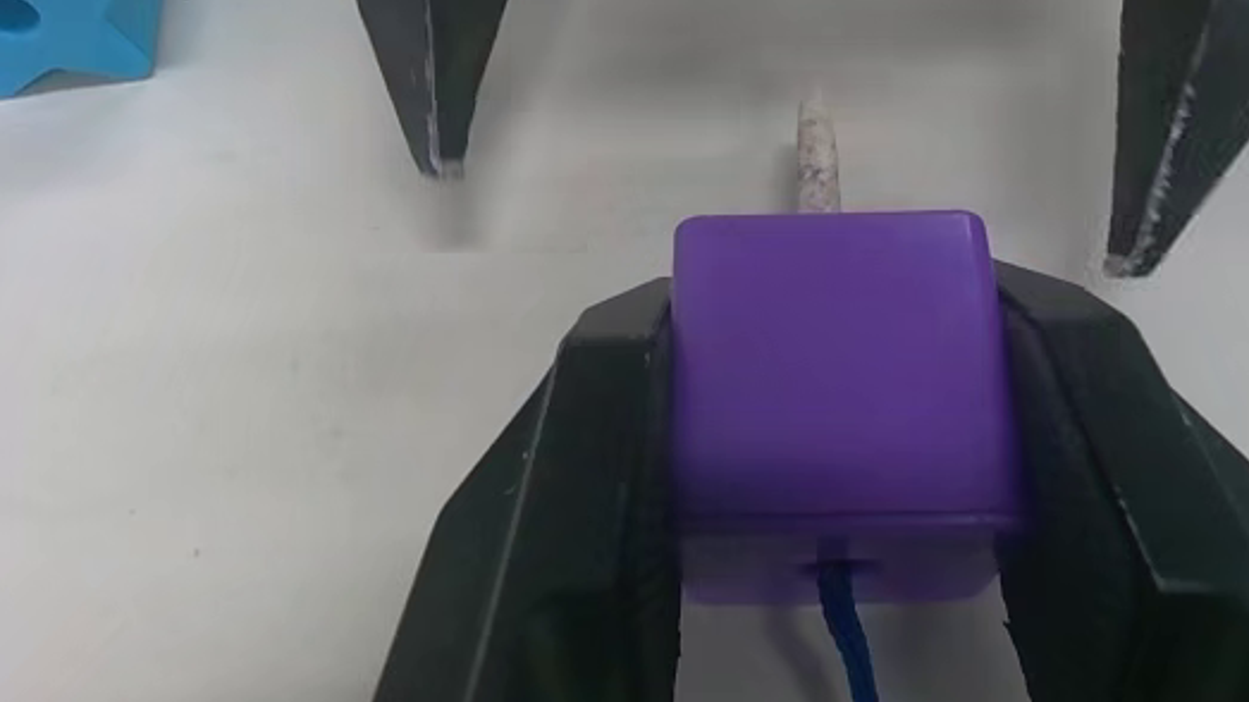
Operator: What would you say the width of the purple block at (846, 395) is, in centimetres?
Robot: 2.7 cm
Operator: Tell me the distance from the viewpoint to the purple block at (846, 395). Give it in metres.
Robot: 0.076 m
